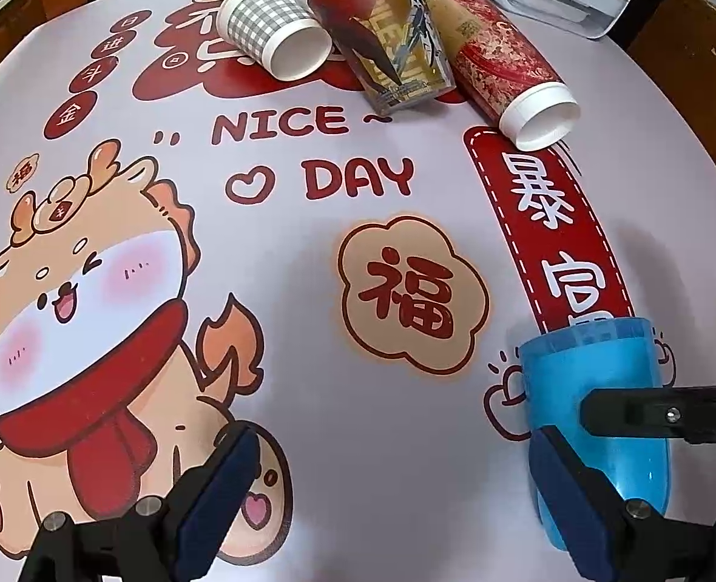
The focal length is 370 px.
Input: Please give distance of the red patterned cup at [500, 76] from the picture-printed cup at [386, 49].
A) 41 millimetres
B) 88 millimetres
Output: B
Input: What's the depth to the checked paper cup at [270, 31]?
A) 325 millimetres
B) 738 millimetres
C) 216 millimetres
D) 490 millimetres
Output: C
Input: The surface at [278, 436] is how far from the checked paper cup at [270, 31]?
A) 260 millimetres
B) 133 millimetres
C) 509 millimetres
Output: A
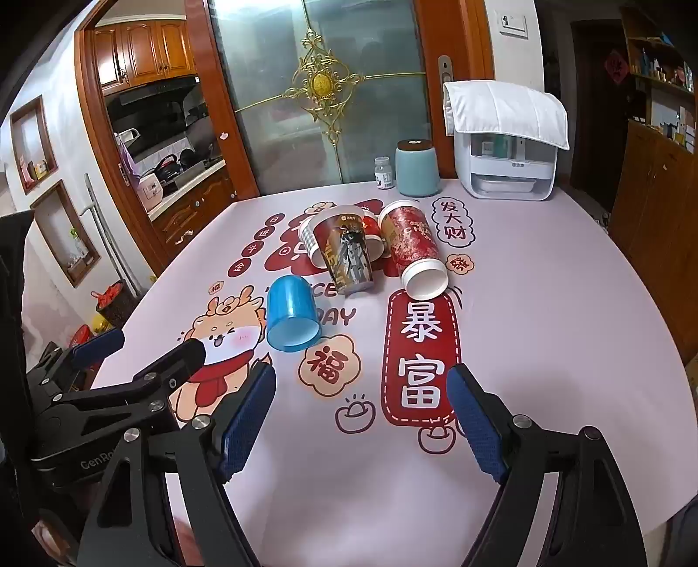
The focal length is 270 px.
Input: Please give distance of the surface at [275, 207] from the red banner at [421, 362].
A) 634 millimetres
B) 1382 millimetres
Output: A
Input: What's the depth to the surface at [560, 231]?
A) 946 millimetres
B) 460 millimetres
Output: B
Input: The surface at [172, 120] is how far from the surface at [421, 248]?
A) 9639 millimetres
B) 2578 millimetres
C) 4985 millimetres
Output: B
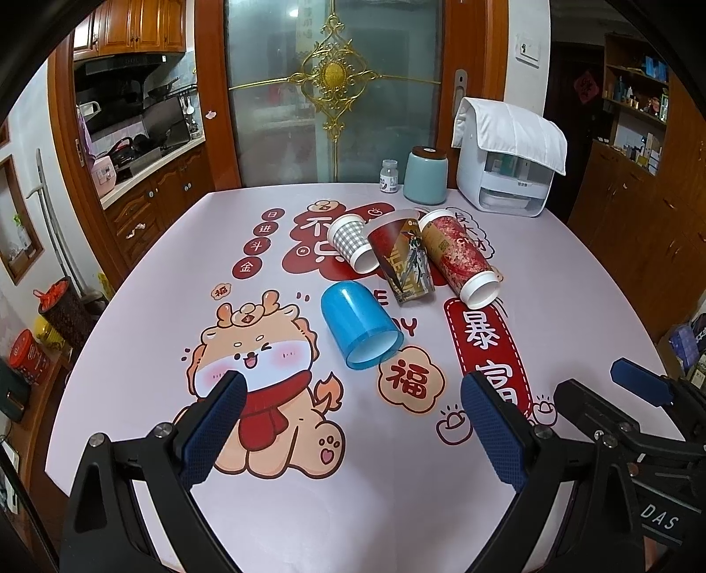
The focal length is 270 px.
Input: Please give distance of the cloth at [513, 129] from the printed table cover at [574, 309].
A) 1772 millimetres
B) 424 millimetres
C) 867 millimetres
D) 208 millimetres
Output: B
Input: What's the depth to the teal canister at [426, 175]?
A) 591 millimetres
B) 2242 millimetres
C) 4366 millimetres
D) 1151 millimetres
Output: A
Input: The blue plastic cup at [358, 325] is how far from the teal canister at [426, 175]?
A) 194 millimetres
B) 740 millimetres
C) 303 millimetres
D) 473 millimetres
Output: D
